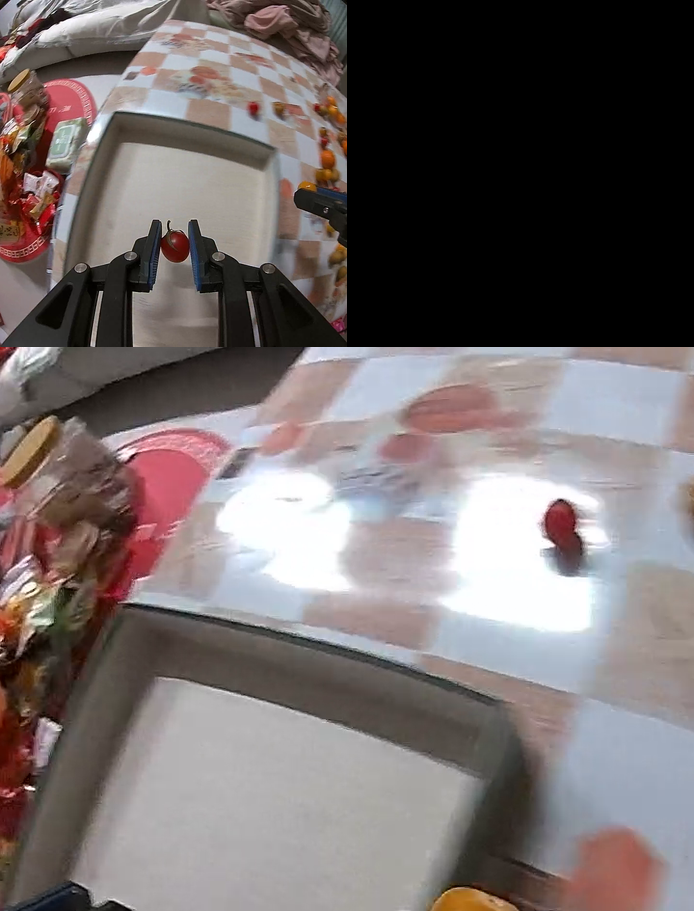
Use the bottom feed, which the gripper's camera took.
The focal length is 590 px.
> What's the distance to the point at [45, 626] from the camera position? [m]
0.605 m
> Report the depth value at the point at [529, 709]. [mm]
204 mm
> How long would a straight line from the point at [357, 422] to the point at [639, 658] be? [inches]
8.4 in
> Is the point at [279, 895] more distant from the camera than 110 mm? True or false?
true
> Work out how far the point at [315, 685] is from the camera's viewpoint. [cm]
24.8 cm
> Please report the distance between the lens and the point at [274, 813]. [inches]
9.0 in
